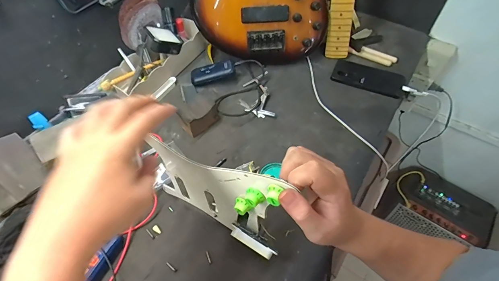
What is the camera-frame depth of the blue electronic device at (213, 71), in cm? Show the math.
Edge pixels: (190, 79), (234, 66)
Actual size parallel to the image plane: about 11.0 cm
Apparent size = sqrt((234 - 190)^2 + (79 - 66)^2) = 46 px
Focal length: about 290 px
Distance = focal length * actual size / apparent size = 290 * 11.0 / 46 = 69.3 cm
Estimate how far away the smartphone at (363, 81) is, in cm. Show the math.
Edge pixels: (332, 72), (404, 91)
Actual size parallel to the image plane: about 18.1 cm
Apparent size = sqrt((404 - 332)^2 + (91 - 72)^2) = 74 px
Distance = focal length * actual size / apparent size = 290 * 18.1 / 74 = 70.9 cm
